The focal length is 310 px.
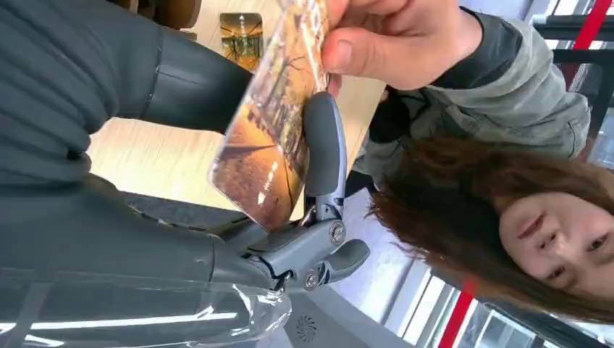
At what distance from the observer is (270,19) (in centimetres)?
37.1

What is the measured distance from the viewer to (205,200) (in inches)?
14.96

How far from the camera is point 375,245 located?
6.812 ft

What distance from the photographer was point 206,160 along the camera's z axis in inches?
14.31

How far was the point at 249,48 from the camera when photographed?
1.175 feet

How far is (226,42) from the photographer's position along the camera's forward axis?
338 mm

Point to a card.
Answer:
(272, 130)
